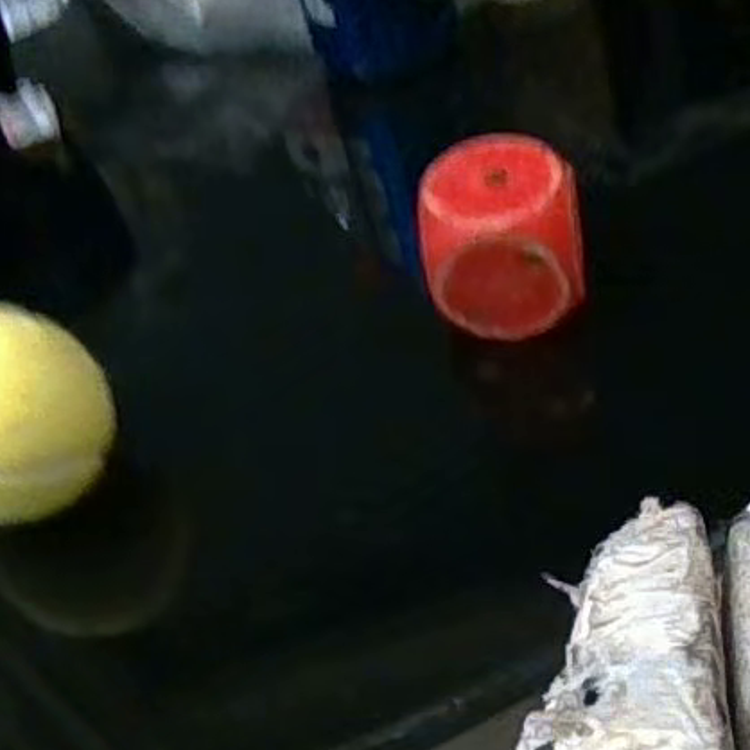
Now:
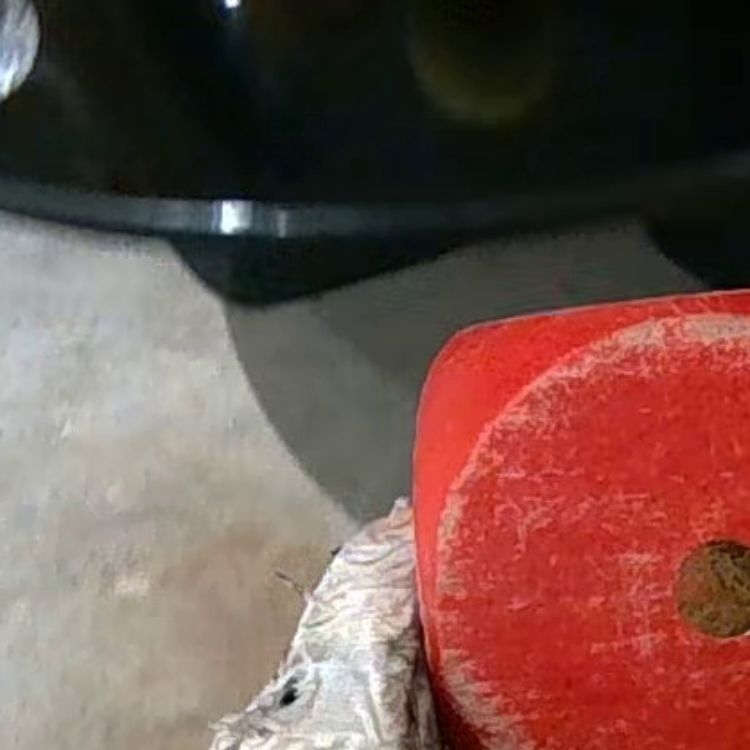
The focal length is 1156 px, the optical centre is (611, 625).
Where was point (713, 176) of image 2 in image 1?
out of view
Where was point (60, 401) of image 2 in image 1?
out of view
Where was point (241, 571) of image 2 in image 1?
out of view
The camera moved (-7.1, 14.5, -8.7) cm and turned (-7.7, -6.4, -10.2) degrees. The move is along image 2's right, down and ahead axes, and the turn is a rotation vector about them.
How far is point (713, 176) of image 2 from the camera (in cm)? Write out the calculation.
In image 1: out of view, so can't triangulate
Depth: about 41.5 cm
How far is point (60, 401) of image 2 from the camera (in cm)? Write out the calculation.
In image 1: out of view, so can't triangulate
Depth: about 96.2 cm
